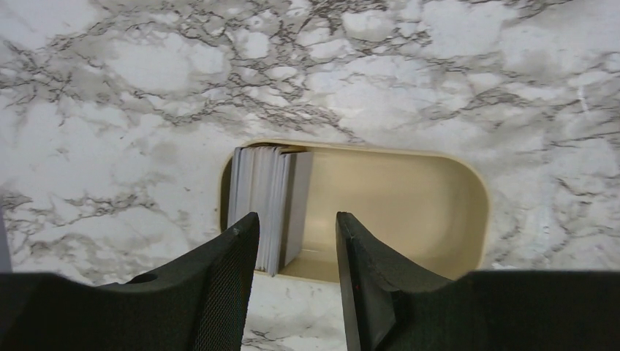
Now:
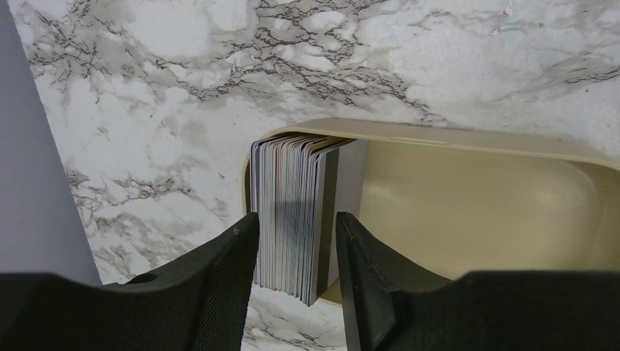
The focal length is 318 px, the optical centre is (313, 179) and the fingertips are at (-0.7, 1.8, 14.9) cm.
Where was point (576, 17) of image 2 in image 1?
[431, 83]
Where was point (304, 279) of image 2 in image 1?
[270, 257]
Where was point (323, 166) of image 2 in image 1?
[288, 166]
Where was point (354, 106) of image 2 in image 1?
[303, 131]
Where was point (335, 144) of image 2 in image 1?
[292, 152]
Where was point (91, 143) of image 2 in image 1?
[44, 164]
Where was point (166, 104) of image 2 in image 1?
[139, 128]
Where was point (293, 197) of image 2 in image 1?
[265, 193]
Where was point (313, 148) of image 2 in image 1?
[281, 151]
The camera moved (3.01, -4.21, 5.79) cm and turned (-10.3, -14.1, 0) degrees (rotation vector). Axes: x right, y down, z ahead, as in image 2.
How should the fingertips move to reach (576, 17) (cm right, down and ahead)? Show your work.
Match in image 1: (431, 83)
Lens distortion: small
Corrected for the turn = (431, 83) rotated by (10.3, 14.1, 0) degrees = (547, -4)
Parallax in x = 547 - 576 = -29 px
Pixels from centre = 547 - 313 = 234 px
Depth = (focal length * move right - pixels from centre * move ahead) / parallax = (318 * 3.01 - 234 * 5.79) / (-29) = (957.18 - 1354.86) / (-29) = -397.68 / (-29) = 13.7 cm
Right of the camera ~ 11.5 cm
Down from the camera ~ -7.1 cm
Offset = (right, down, depth) - fingertips = (11.5, -7.1, 13.7) - (-0.7, 1.8, 14.9) = (12.2, -8.9, -1.2) cm
Between the fingers? no
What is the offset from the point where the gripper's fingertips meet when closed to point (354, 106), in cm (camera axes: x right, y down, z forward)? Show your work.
Match in image 1: (303, 131)
Lens distortion: small
Corrected for the turn = (303, 131) rotated by (10.3, 14.1, 0) degrees = (384, 68)
Parallax in y = 68 - 106 = -38 px
Pixels from centre = 68 - 179 = -111 px
Depth = (focal length * move down - pixels from centre * move ahead) / parallax = (318 * (-4.21) - (-111) * 5.79) / (-38) = (-1338.78 - (-642.69)) / (-38) = -696.09 / (-38) = 18.3 cm
Right of the camera = (x - centre x) * depth / focal length = (354 - 313) * 18.3 / 318 = 2.4 cm
Down from the camera = (y - centre y) * depth / focal length = (106 - 179) * 18.3 / 318 = -4.2 cm
Offset = (right, down, depth) - fingertips = (2.4, -4.2, 18.3) - (-0.7, 1.8, 14.9) = (3.1, -6.0, 3.4) cm
Between the fingers? no
